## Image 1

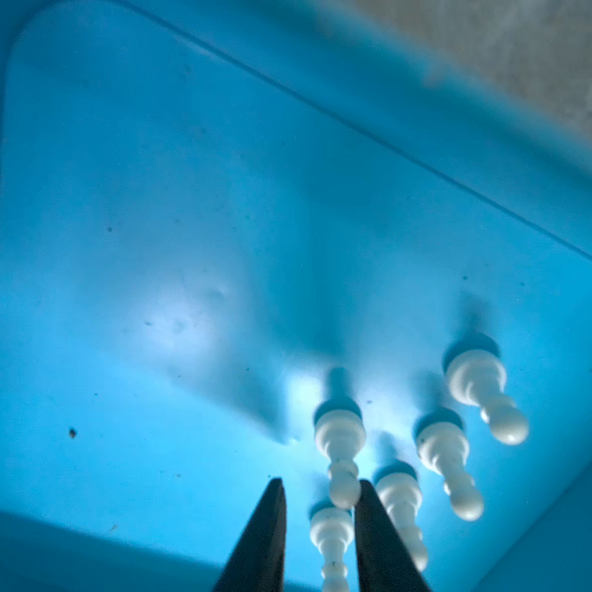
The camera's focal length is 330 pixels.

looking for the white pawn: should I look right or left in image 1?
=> Right
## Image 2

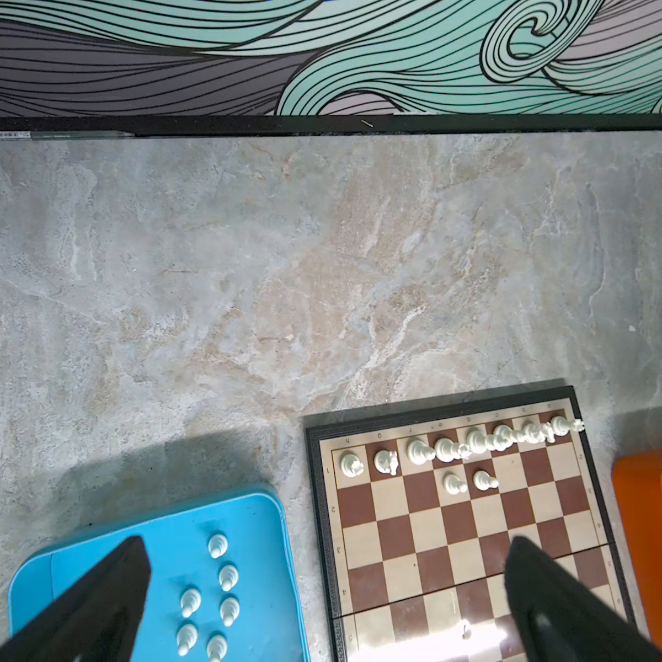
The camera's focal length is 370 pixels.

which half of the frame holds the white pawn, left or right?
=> Left
